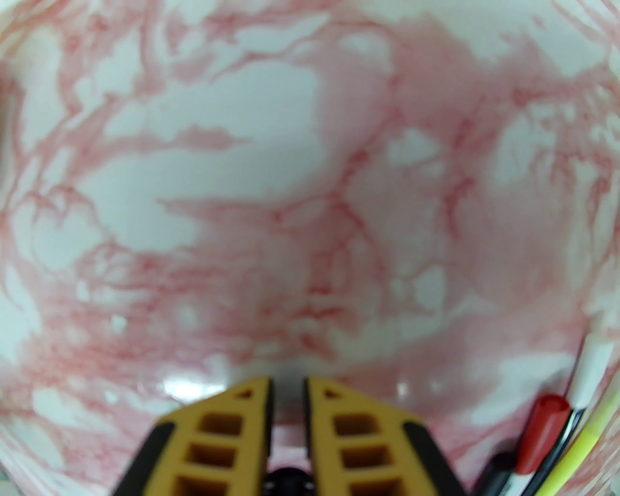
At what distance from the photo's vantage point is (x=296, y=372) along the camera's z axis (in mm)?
94

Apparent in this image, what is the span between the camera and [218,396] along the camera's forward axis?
0.242ft

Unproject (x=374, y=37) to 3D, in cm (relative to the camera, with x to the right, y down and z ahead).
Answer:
(2.7, -6.2, 8.6)

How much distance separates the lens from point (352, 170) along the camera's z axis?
89 millimetres

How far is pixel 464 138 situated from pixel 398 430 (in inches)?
3.26

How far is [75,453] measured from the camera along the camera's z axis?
110 millimetres

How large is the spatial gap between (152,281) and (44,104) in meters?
0.10

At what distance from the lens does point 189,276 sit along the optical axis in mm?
96

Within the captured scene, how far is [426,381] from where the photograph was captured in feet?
0.30

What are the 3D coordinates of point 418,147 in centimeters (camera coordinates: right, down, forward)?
(3.7, -2.5, 8.7)

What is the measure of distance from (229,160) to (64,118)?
7.6 cm

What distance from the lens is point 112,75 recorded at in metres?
0.09

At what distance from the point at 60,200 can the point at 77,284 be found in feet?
0.11

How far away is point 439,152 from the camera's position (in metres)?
0.09
